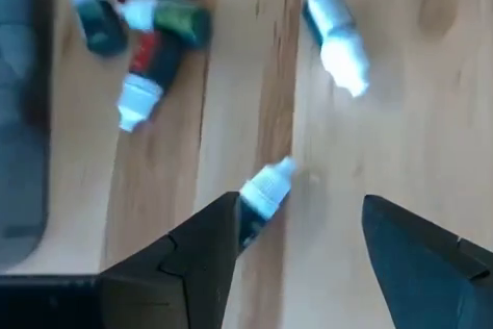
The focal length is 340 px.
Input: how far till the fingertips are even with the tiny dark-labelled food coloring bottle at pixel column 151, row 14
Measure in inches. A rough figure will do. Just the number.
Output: 3
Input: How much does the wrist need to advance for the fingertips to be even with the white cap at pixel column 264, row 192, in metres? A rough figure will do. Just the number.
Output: 0.04
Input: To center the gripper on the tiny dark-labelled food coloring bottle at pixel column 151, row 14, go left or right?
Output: left
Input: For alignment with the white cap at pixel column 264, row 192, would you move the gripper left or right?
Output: left
